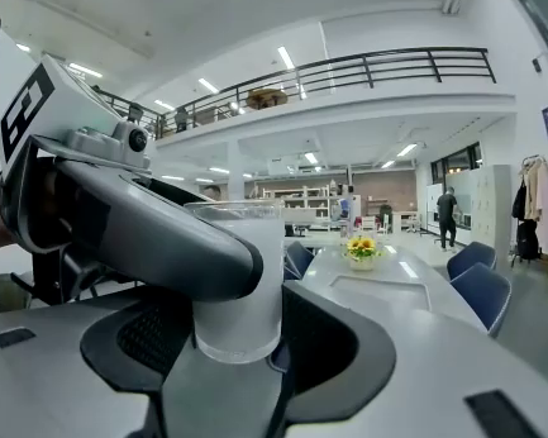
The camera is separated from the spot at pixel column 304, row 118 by 299.7 centimeters.
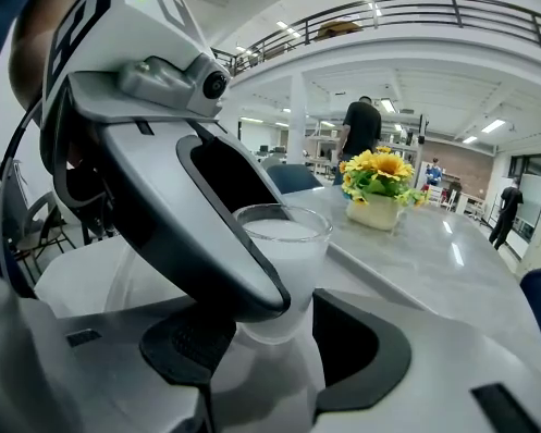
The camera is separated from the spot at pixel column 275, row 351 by 9.9 centimeters.
